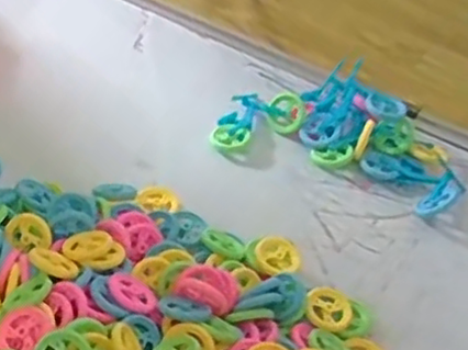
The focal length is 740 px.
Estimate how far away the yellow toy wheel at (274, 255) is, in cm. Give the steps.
Edge pixels: (253, 256), (301, 256)
Real span ≈ 3.0 cm
Span in pixels = 301 - 253 = 48 px
Depth = focal length × real span / span in pixels = 740 × 3.0 / 48 = 46.2 cm
